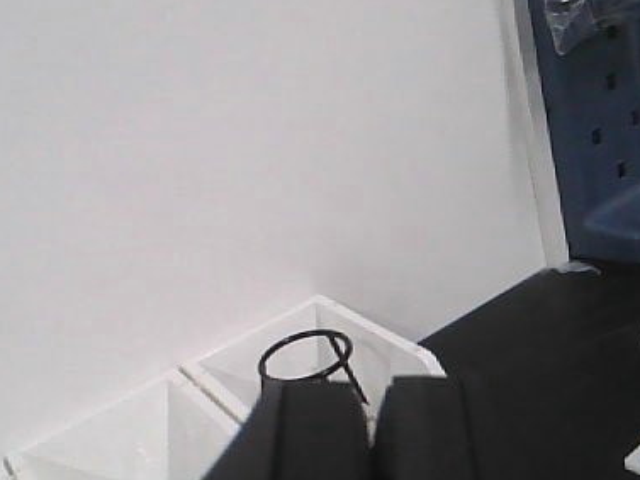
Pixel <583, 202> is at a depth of 0.983 m.
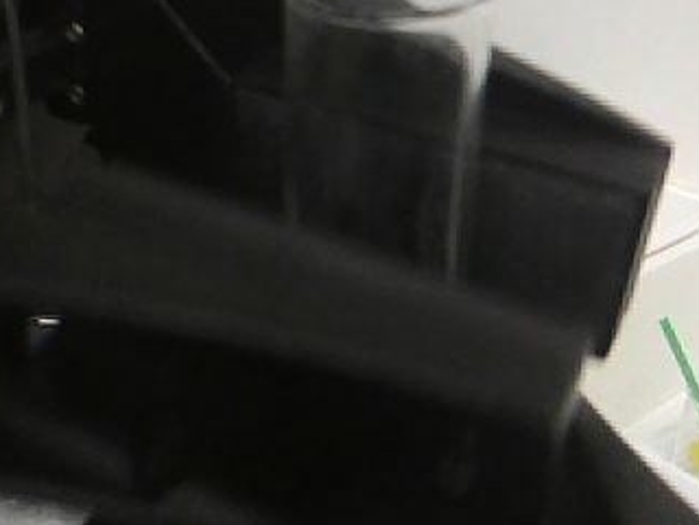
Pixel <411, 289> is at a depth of 0.085 m.
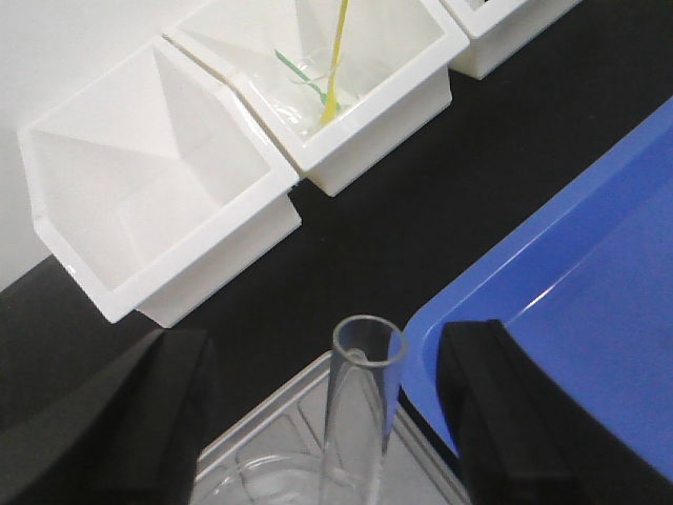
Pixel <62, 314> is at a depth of 0.457 m.
